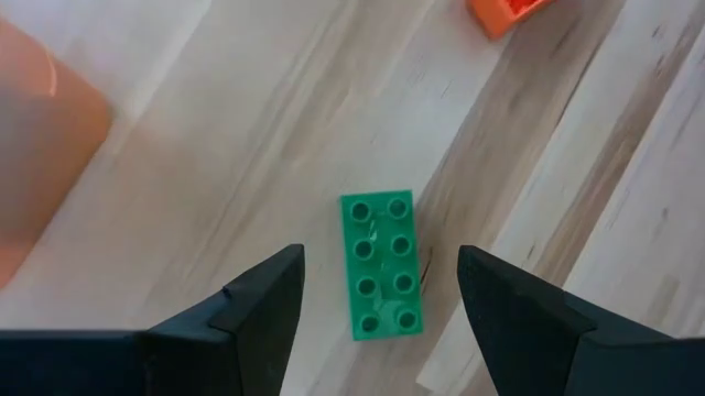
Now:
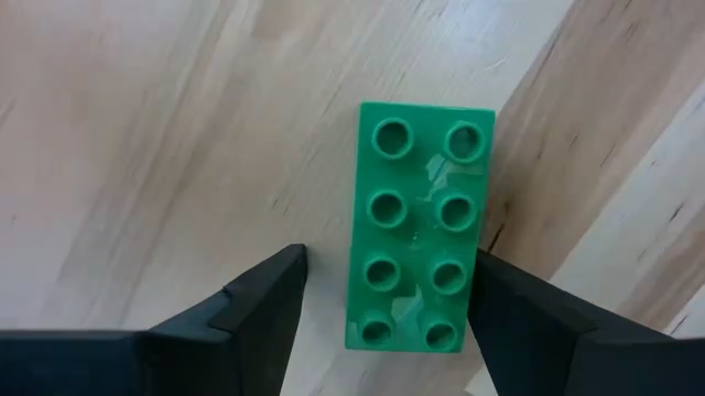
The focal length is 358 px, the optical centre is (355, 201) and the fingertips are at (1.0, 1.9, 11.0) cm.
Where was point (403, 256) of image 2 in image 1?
[377, 275]
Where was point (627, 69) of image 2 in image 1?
[487, 171]
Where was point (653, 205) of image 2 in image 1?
[516, 248]
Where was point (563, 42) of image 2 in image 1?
[452, 156]
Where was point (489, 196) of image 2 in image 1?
[419, 240]
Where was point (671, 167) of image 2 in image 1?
[522, 226]
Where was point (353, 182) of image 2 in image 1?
[342, 237]
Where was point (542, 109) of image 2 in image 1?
[445, 192]
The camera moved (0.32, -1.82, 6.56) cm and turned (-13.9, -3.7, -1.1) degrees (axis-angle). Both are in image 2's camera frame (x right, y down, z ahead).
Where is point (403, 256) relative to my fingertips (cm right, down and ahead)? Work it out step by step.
Same point in image 1: (377, 275)
Lens distortion: small
With the camera's turn undone = (377, 275) rotated by (13.9, 3.7, 1.1) degrees = (399, 188)
Disparity in y = 188 − 256 = -68 px
Pixels from centre = 188 − 201 = -13 px
Depth = (focal length × move down − pixels from centre × move ahead) ÷ disparity = (358 × (-1.82) − (-13) × 6.56) ÷ (-68) = (-651.56 − (-85.28)) ÷ (-68) = -566.28 ÷ (-68) = 8.3 cm
Right of the camera = (x − centre x) × depth ÷ focal length = (403 − 355) × 8.3 ÷ 358 = 1.1 cm
Down from the camera = (y − centre y) × depth ÷ focal length = (256 − 201) × 8.3 ÷ 358 = 1.3 cm
Offset = (right, down, depth) − fingertips = (1.1, 1.3, 8.3) − (1.0, 1.9, 11.0) = (0.1, -0.6, -2.7) cm
Between the fingers? maybe
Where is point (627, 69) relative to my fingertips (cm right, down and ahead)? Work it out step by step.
Same point in image 1: (487, 171)
Lens distortion: small
With the camera's turn undone = (487, 171) rotated by (13.9, 3.7, 1.1) degrees = (523, 81)
Disparity in x = 523 − 627 = -104 px
Pixels from centre = 523 − 355 = 168 px
Depth = (focal length × move right − pixels from centre × move ahead) ÷ disparity = (358 × 0.32 − 168 × 6.56) ÷ (-104) = (114.56 − 1102.08) ÷ (-104) = -987.52 ÷ (-104) = 9.5 cm
Right of the camera = (x − centre x) × depth ÷ focal length = (627 − 355) × 9.5 ÷ 358 = 7.2 cm
Down from the camera = (y − centre y) × depth ÷ focal length = (69 − 201) × 9.5 ÷ 358 = -3.5 cm
Offset = (right, down, depth) − fingertips = (7.2, -3.5, 9.5) − (1.0, 1.9, 11.0) = (6.2, -5.4, -1.5) cm
Between the fingers? no
